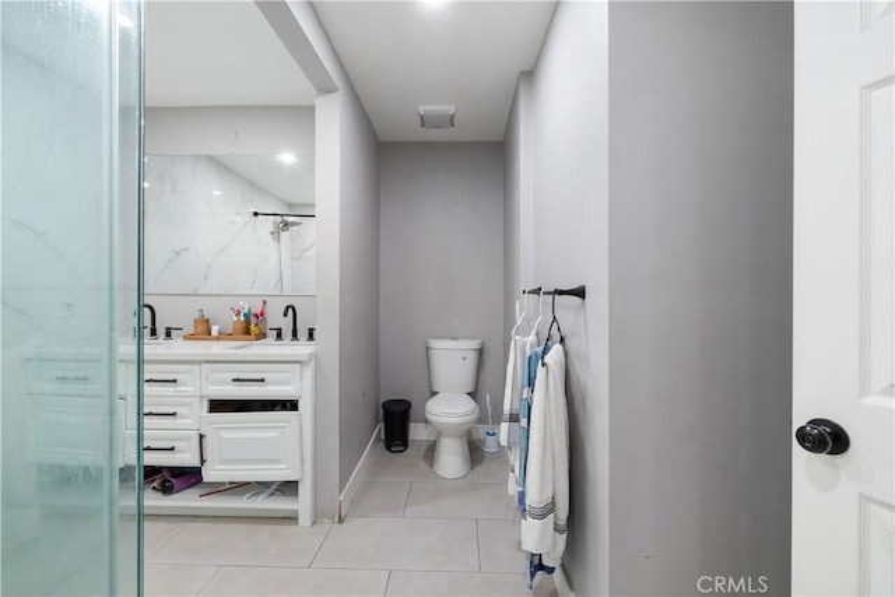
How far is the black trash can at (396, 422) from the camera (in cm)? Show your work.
Endpoints: (396, 398), (396, 453)
Physical size ≈ 40.8 cm
Size in pixels = 453 - 398 = 55 px
Focal length ≈ 400 px
Depth = focal length * physical size / size in pixels = 400 * 40.8 / 55 = 296.7 cm
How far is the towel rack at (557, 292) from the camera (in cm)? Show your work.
Endpoints: (521, 292), (586, 292)
Physical size ≈ 21.0 cm
Size in pixels = 586 - 521 = 65 px
Depth = focal length * physical size / size in pixels = 400 * 21.0 / 65 = 129.2 cm
